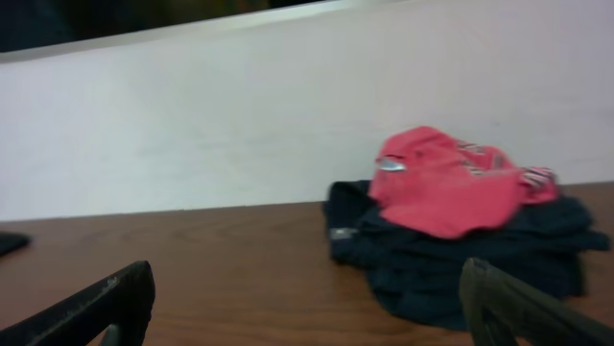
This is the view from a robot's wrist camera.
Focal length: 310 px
Which way is the small grey tag seen at column 340, row 234 from the gripper, left or right? Format: JSON
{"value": "right"}
Is it a move to the right to line the TCP up with the navy blue garment seen at column 410, row 260? Format: JSON
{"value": true}
In this wrist-cam shot, is the cloth seen at column 455, row 188 on the left or the right side of the fingers? Format: JSON
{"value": "right"}
Moving forward 4.5 inches along where it's aimed, does the hand stay short of the cloth seen at column 455, row 188? Format: JSON
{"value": true}
Along the line the hand is pointing, how far ahead of the fingertips does the navy blue garment seen at column 410, row 260 lie in inches? Format: JSON
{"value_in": 8.4}
